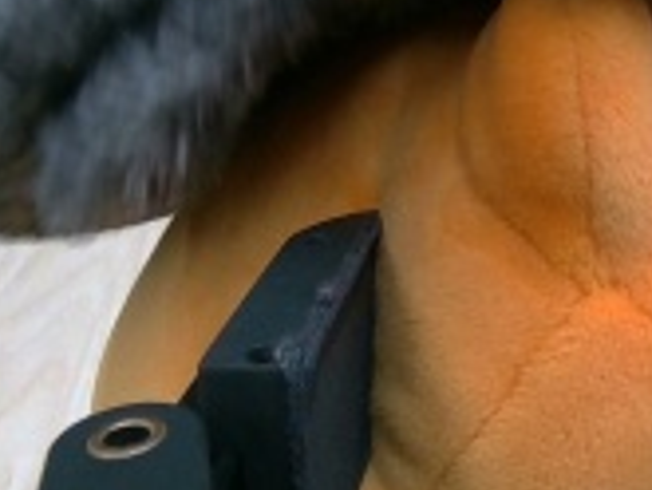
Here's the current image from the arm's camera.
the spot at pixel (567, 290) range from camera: 7.7 cm
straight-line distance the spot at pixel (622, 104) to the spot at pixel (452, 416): 3.3 cm
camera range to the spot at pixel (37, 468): 23.0 cm
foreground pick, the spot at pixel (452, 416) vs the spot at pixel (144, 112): the spot at pixel (452, 416)
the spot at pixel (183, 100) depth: 10.2 cm
